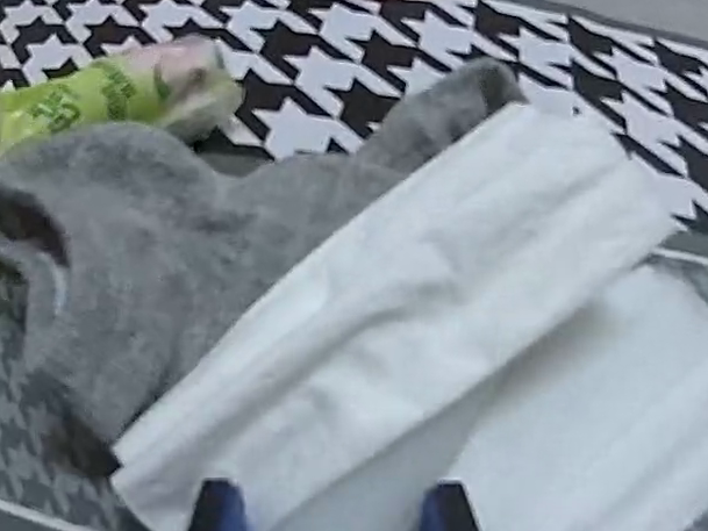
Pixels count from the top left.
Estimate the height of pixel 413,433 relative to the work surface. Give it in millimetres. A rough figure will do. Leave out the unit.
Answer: 16
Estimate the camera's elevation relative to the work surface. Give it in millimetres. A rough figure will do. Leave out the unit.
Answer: 126
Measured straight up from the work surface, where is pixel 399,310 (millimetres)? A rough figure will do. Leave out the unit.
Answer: 29
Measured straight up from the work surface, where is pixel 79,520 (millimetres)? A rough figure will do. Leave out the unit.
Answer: 0
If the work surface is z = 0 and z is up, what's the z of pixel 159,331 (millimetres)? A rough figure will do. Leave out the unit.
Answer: 21
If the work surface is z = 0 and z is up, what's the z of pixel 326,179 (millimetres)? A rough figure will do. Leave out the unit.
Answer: 24
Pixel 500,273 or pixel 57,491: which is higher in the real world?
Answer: pixel 500,273
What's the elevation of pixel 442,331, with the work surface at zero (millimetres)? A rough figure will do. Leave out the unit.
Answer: 26
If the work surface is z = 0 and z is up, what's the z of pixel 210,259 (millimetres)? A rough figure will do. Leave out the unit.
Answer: 20
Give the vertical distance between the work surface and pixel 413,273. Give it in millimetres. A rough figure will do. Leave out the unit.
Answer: 32
